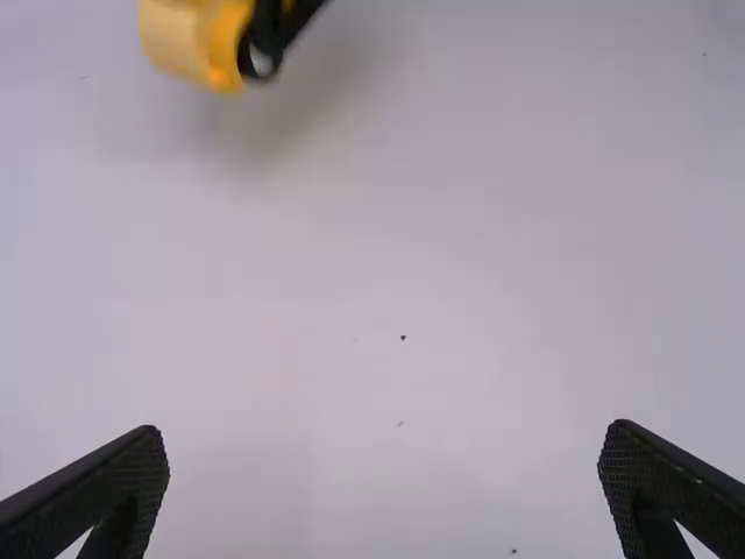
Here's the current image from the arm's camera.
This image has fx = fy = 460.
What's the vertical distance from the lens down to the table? 19.8 cm
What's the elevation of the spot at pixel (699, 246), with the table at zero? 0.0 cm
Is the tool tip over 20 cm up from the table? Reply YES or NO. NO
